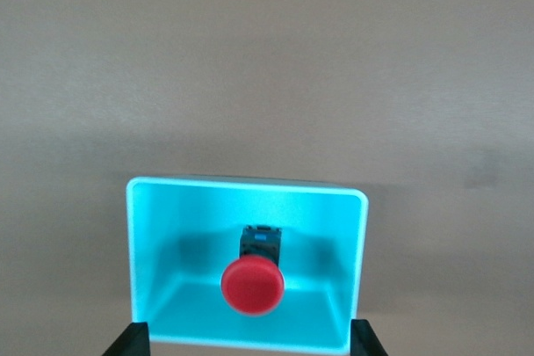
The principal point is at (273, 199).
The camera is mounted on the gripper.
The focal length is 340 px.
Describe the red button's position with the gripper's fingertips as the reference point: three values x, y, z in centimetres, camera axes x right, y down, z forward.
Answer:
[-0.3, -1.4, 3.9]
